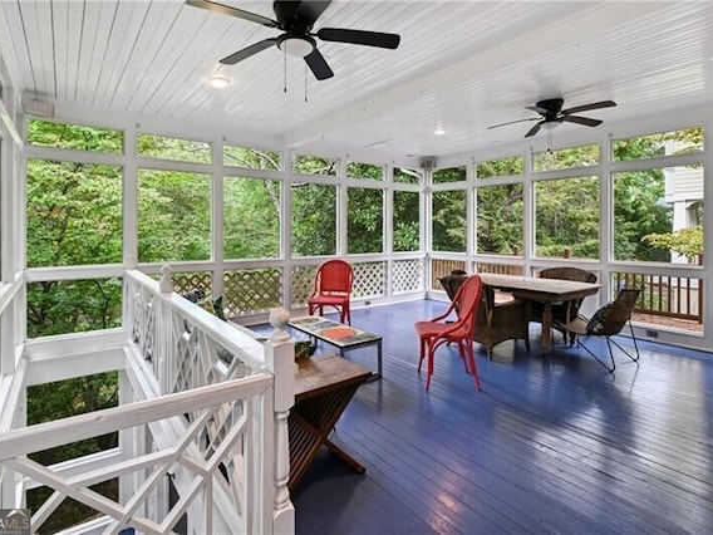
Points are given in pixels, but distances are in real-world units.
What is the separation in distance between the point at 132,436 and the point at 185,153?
4039mm

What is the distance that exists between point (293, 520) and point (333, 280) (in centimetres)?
472

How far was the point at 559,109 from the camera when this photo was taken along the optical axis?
14.6 feet

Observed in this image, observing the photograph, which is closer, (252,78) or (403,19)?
(403,19)

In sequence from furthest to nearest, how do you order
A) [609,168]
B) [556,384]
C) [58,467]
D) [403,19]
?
[609,168], [58,467], [556,384], [403,19]

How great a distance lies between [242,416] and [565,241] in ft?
21.1

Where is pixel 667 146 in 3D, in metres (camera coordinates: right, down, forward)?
(4.01, -1.57, 5.23)

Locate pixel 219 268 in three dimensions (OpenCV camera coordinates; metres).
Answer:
(-2.03, 0.01, 5.91)

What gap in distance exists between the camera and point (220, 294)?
19.5ft

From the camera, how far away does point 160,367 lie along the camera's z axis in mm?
3209

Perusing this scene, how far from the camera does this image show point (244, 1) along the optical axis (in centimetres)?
268

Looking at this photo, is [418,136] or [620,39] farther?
[418,136]

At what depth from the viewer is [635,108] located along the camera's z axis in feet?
16.2

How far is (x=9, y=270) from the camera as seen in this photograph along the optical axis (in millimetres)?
3574

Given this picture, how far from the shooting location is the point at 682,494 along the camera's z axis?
218 cm

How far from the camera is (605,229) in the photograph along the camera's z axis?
5.72m

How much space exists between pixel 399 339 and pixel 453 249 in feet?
11.4

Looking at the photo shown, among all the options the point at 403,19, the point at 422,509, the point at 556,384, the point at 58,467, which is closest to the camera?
the point at 422,509

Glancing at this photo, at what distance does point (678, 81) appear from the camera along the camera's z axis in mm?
4041

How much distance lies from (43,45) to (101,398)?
15.7 ft

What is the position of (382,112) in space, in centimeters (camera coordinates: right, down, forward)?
(29, -174, 451)

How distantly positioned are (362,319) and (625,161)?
4389 mm

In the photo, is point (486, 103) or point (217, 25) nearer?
point (217, 25)
